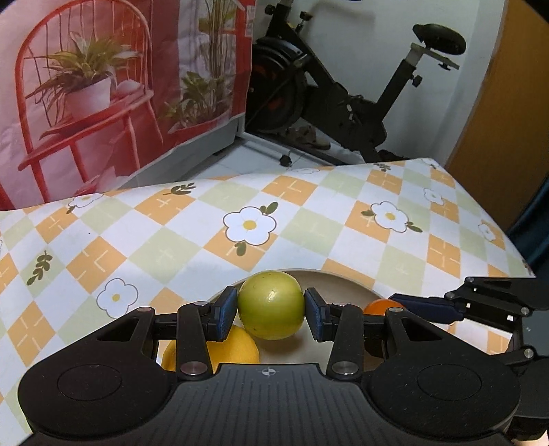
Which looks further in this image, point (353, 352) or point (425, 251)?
point (425, 251)

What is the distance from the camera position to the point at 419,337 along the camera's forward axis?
0.251 ft

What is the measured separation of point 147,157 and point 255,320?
0.817 m

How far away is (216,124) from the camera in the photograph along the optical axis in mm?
1004

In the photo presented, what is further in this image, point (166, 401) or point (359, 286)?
point (359, 286)

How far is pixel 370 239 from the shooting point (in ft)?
0.914

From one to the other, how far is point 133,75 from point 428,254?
806 millimetres

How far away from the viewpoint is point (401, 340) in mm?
69

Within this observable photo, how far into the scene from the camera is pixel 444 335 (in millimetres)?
67

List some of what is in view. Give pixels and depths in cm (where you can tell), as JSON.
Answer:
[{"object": "orange", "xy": [381, 307]}, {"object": "green round fruit", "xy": [271, 304], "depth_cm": 13.6}, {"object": "cream plate", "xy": [347, 280], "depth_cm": 20.7}, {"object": "yellow lemon", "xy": [237, 350], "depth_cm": 13.7}, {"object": "exercise bike", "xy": [343, 89], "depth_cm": 84.0}]

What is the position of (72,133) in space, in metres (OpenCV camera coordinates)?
(-0.513, -0.257, 0.488)

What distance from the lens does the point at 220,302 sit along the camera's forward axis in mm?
118

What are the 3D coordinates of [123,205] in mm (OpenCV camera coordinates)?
(-180, -33, 281)

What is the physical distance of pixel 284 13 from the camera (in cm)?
80.0

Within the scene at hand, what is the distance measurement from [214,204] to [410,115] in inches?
48.06

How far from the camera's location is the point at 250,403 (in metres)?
0.048

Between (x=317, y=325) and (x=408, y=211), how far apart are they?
281 mm
